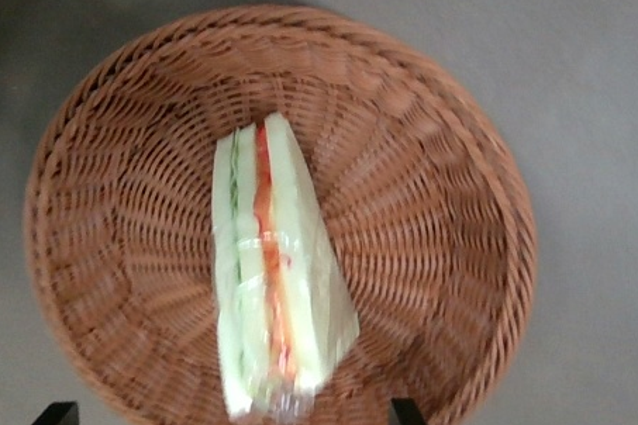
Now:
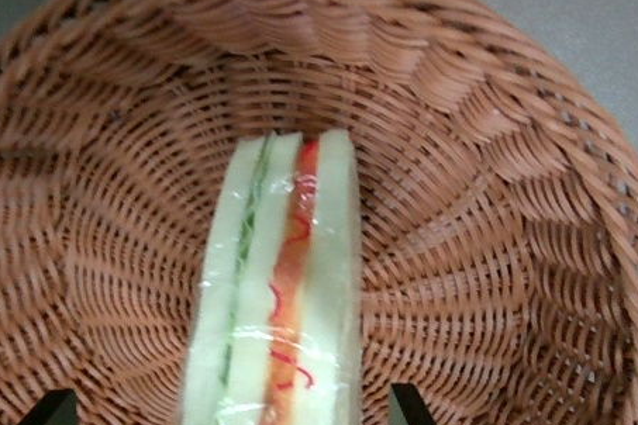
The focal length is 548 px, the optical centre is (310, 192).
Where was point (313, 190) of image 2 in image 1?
[267, 154]
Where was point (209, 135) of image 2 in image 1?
[198, 144]
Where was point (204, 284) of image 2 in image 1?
[215, 228]
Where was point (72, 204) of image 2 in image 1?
[120, 220]
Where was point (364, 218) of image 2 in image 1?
[312, 169]
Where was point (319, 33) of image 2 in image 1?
[246, 57]
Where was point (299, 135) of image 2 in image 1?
[253, 125]
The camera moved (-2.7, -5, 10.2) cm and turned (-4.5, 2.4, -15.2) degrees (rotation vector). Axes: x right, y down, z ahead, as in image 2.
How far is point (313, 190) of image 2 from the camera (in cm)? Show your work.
Match in image 1: (267, 154)
Lens distortion: small
Corrected for the turn = (267, 154) rotated by (4.5, -2.4, 15.2) degrees = (261, 98)
Shift in y = 98 − 190 = -92 px
Pixels from centre = 98 − 192 = -94 px
Depth = (focal length × move down − pixels from centre × move ahead) / shift = (548 × (-5) − (-94) × 10.2) / (-92) = (-2740 − (-958.8)) / (-92) = -1781.2 / (-92) = 19.4 cm
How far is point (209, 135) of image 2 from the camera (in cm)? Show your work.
Match in image 1: (198, 144)
Lens distortion: small
Corrected for the turn = (198, 144) rotated by (4.5, -2.4, 15.2) degrees = (195, 69)
Shift in y = 69 − 135 = -66 px
Pixels from centre = 69 − 192 = -123 px
Depth = (focal length × move down − pixels from centre × move ahead) / shift = (548 × (-5) − (-123) × 10.2) / (-66) = (-2740 − (-1254.6)) / (-66) = -1485.4 / (-66) = 22.5 cm
